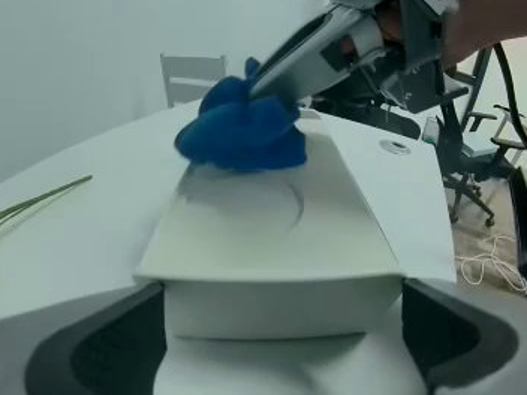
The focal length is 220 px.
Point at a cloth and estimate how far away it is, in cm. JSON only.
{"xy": [238, 133], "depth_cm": 15.7}
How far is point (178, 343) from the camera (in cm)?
12.8
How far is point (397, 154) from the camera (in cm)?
40.7
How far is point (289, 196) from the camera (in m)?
0.15
